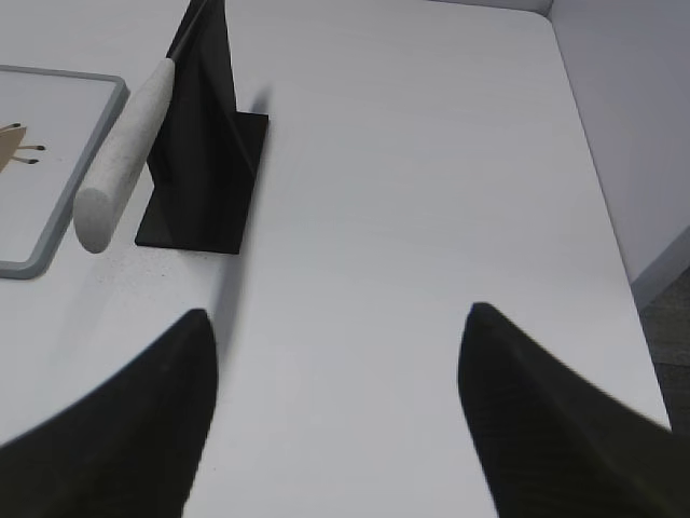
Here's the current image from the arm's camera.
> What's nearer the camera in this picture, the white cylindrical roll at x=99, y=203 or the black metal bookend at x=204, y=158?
white cylindrical roll
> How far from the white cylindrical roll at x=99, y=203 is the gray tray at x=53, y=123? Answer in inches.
10.7
